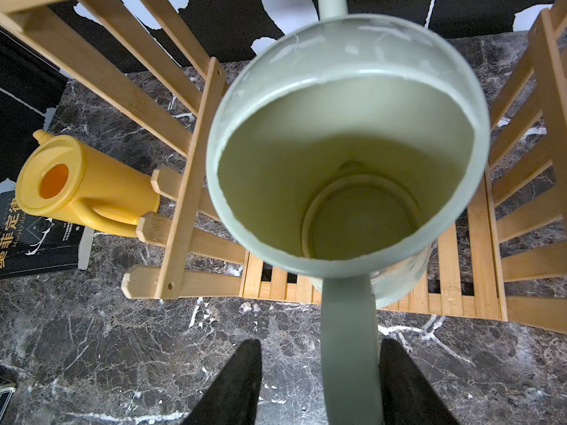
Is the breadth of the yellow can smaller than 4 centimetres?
No
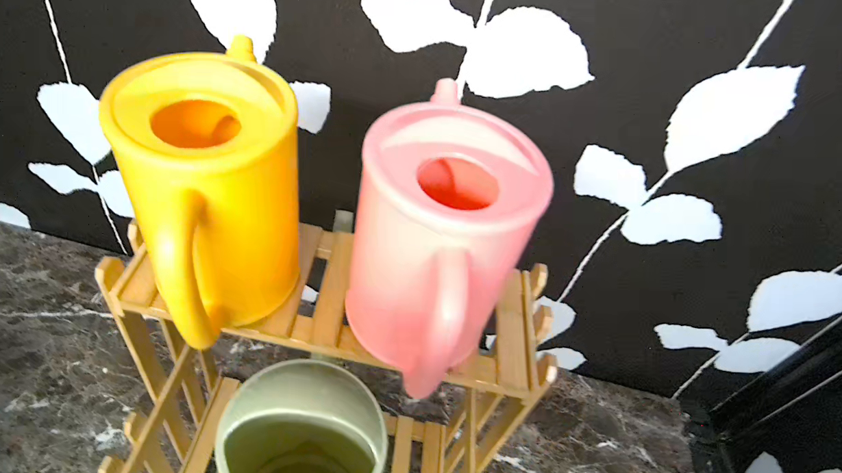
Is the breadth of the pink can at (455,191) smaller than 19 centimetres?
Yes
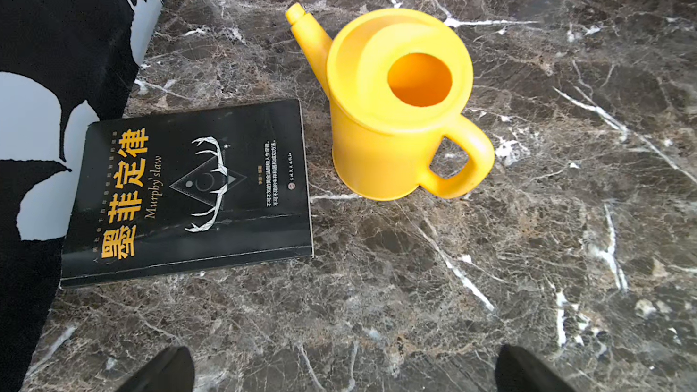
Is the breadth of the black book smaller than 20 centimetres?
Yes
